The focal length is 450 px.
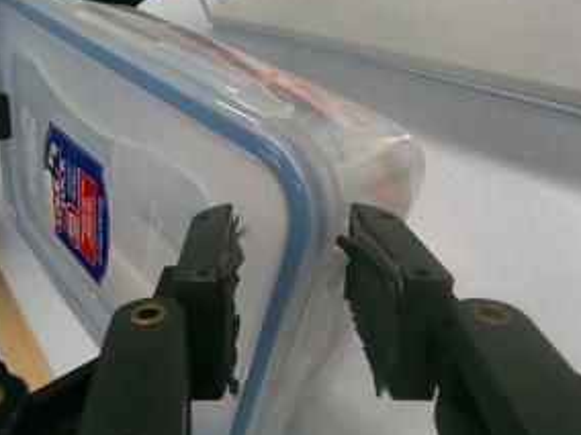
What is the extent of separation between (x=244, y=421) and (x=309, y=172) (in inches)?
2.75

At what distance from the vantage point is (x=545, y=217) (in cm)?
20.3

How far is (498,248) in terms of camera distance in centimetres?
20.2

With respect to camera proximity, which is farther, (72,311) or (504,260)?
(72,311)

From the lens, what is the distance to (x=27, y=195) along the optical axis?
0.717 ft

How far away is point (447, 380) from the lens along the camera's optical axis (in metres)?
0.074

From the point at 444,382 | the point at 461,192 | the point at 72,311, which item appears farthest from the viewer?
the point at 72,311

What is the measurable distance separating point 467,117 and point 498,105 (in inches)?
0.64

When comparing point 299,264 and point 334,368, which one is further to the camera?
point 334,368

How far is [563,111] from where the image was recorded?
0.228 m

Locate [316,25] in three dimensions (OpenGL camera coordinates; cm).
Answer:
(1.7, 13.5, -31.4)

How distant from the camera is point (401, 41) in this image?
0.274 meters

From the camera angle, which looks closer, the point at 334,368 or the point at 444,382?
the point at 444,382

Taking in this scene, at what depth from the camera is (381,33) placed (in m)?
0.286

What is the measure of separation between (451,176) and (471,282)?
5.9cm

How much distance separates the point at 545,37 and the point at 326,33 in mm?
129

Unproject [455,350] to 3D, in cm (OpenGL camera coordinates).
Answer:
(2.5, -2.0, -6.9)

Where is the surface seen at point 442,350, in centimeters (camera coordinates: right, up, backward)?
(2.5, -2.2, -7.5)

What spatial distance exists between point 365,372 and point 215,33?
0.312 m

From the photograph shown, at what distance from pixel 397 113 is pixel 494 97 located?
50mm

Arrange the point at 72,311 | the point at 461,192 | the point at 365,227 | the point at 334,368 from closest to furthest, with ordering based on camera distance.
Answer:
the point at 365,227 → the point at 334,368 → the point at 461,192 → the point at 72,311

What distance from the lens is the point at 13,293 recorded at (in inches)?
11.02

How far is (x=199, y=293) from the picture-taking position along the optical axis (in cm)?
7.3
